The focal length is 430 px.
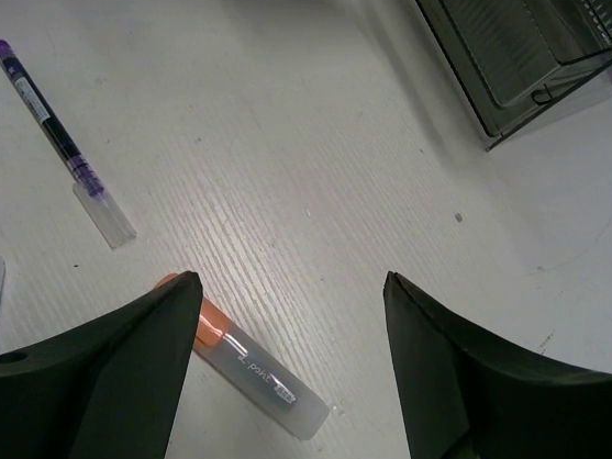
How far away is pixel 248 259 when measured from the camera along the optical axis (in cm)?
26.1

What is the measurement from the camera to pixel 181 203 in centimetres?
26.0

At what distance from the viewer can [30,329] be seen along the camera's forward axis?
221 mm

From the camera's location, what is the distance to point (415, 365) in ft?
0.358

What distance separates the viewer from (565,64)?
0.868ft

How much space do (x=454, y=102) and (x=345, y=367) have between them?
0.221 m

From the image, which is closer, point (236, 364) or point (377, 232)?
point (236, 364)

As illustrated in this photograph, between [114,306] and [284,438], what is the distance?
0.388 feet

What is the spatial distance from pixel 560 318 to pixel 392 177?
0.527ft

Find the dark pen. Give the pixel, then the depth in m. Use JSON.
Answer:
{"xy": [59, 140], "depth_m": 0.246}

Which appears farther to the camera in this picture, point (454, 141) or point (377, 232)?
point (454, 141)

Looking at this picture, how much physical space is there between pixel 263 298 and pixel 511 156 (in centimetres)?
22.8

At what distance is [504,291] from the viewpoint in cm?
30.1

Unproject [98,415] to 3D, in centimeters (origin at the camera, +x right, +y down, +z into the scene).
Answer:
(-3.9, 3.5, 7.9)

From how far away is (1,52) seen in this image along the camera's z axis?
0.830 ft

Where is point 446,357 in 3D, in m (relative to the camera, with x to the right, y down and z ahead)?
(0.028, 0.026, 0.086)

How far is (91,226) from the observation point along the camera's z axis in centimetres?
24.3

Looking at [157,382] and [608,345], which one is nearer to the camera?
[157,382]
